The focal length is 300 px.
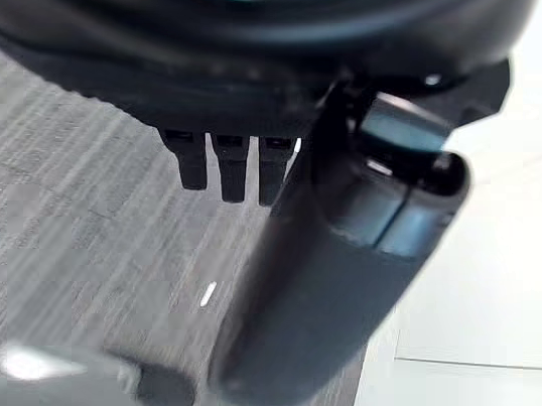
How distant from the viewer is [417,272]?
0.207ft

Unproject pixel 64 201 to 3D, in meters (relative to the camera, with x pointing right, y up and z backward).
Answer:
(-0.399, 0.001, -0.602)

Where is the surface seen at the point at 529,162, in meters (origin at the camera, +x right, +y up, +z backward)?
(0.521, 0.081, -0.604)

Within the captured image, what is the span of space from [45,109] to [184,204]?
0.339 meters

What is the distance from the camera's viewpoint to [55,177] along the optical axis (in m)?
0.612

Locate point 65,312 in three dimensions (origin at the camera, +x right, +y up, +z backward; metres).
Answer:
(-0.360, -0.193, -0.541)

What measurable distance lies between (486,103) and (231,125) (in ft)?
0.184

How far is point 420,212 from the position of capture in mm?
52

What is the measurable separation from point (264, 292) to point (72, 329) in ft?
2.010

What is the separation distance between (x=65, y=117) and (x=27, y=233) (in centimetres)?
25.7

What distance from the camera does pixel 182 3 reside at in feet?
0.147

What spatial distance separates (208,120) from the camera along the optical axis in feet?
0.258

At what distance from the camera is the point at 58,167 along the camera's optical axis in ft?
2.036

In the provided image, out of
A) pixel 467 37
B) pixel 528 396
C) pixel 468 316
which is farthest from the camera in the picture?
pixel 468 316

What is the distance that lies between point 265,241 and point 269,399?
48mm

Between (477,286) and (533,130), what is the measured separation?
0.319 m

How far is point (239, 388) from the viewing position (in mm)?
85

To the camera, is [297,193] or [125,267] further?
[125,267]

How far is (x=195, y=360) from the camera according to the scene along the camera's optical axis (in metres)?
0.591

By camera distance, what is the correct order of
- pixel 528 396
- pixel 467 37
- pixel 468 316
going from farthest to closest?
1. pixel 468 316
2. pixel 528 396
3. pixel 467 37

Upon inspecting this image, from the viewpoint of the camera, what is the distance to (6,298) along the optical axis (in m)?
0.517

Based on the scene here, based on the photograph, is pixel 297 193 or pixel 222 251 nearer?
pixel 297 193

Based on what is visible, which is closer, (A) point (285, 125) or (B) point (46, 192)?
(A) point (285, 125)
